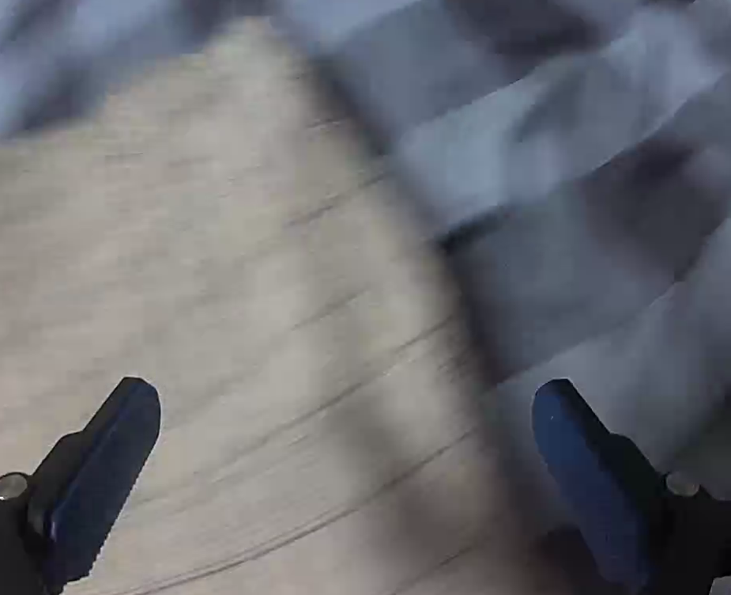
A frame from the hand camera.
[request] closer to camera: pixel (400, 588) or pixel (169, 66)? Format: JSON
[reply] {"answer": "pixel (400, 588)"}
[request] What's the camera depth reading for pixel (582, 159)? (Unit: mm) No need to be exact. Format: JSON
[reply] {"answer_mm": 189}
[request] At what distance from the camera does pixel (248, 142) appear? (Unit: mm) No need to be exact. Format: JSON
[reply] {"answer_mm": 200}
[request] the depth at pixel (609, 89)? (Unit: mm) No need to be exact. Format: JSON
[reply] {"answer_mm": 195}
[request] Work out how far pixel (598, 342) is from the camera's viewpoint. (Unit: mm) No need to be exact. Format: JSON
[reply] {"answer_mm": 171}
